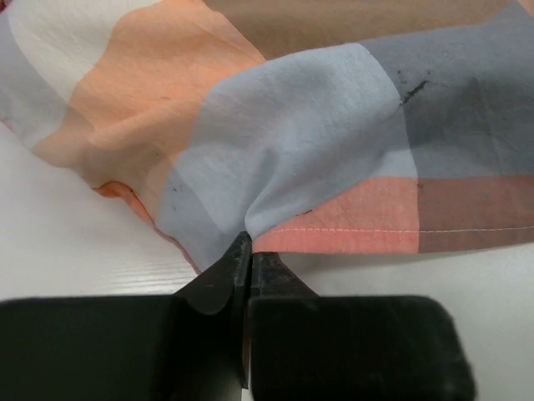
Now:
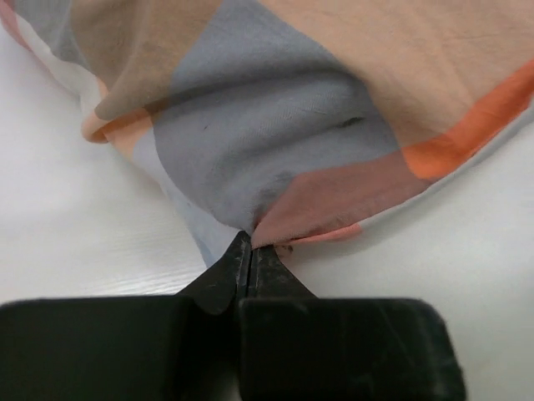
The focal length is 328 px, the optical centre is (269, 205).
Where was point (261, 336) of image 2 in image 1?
on the gripper
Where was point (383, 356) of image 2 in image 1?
on the gripper
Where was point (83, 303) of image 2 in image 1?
on the gripper
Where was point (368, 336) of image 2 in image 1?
on the gripper
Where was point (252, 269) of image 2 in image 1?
on the gripper
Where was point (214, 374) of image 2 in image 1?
on the gripper
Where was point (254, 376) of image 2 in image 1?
on the gripper
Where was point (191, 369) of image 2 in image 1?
on the gripper
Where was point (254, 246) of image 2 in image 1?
on the gripper
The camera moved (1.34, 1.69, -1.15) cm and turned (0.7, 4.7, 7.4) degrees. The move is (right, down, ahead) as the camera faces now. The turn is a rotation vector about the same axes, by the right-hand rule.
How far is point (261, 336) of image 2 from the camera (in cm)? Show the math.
Match in image 1: it moves with the camera, so can't triangulate
Estimated depth: about 3.2 cm
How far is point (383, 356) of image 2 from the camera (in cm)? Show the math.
Match in image 1: it moves with the camera, so can't triangulate
Estimated depth: about 3.1 cm
